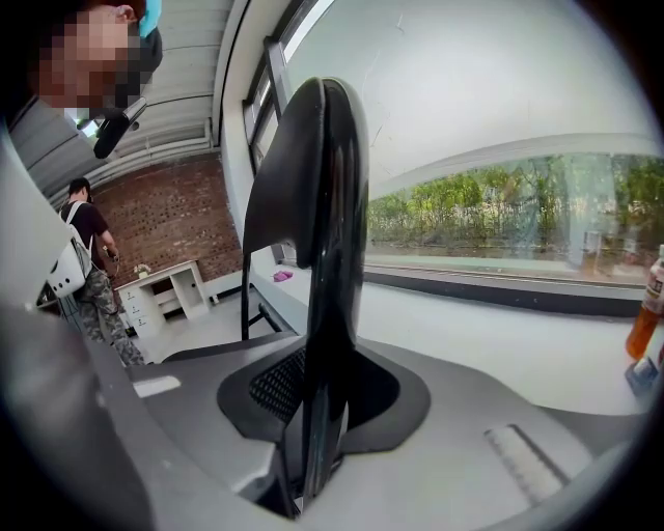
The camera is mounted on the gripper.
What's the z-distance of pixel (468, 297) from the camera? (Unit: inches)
About 14.1 inches from the camera.
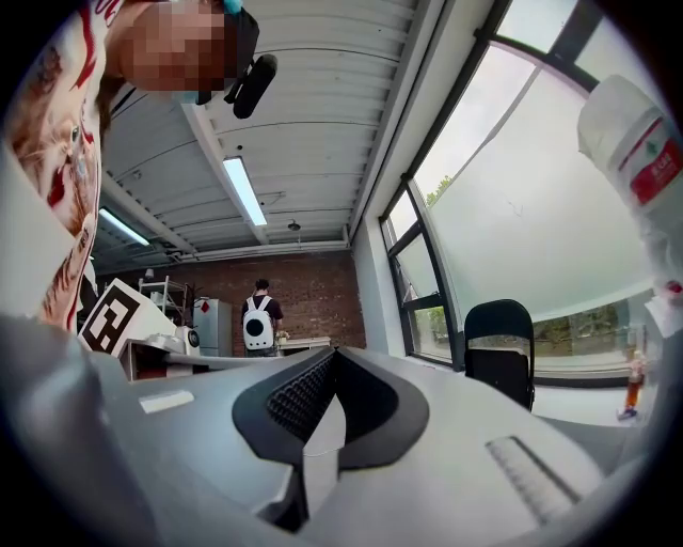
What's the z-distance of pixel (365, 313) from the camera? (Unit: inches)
About 114.8 inches from the camera.
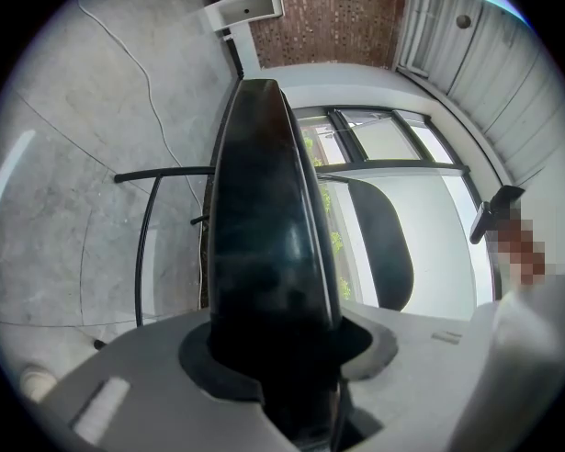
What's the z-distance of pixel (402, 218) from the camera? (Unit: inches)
About 32.3 inches from the camera.
